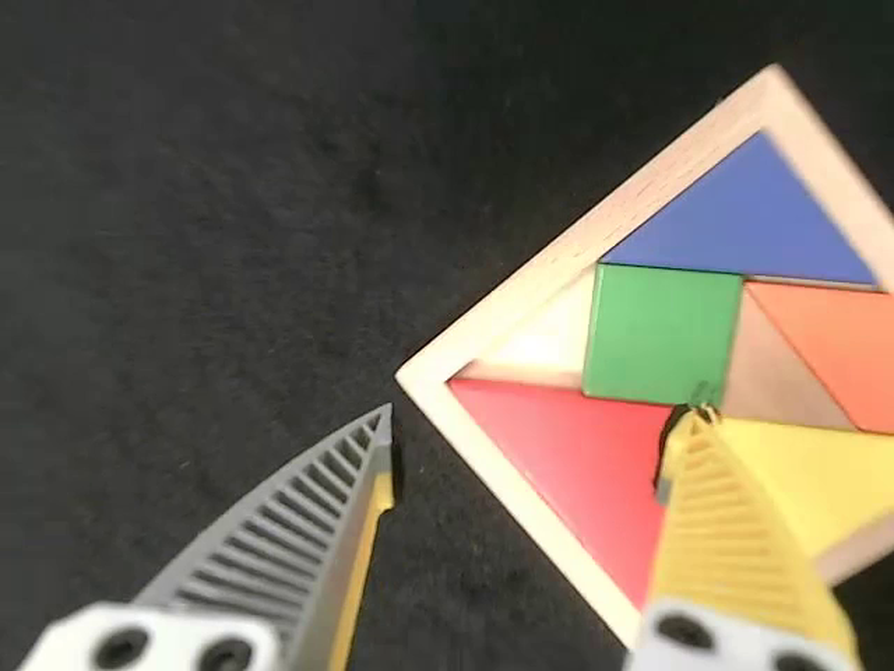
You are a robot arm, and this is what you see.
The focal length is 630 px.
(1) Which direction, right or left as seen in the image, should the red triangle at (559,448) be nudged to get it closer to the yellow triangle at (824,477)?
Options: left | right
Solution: right
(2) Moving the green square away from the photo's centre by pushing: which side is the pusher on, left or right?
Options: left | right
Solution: left
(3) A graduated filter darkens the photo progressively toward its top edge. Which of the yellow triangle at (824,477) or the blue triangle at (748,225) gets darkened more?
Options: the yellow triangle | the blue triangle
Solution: the blue triangle
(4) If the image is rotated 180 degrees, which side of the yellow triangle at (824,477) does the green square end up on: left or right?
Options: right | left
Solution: right
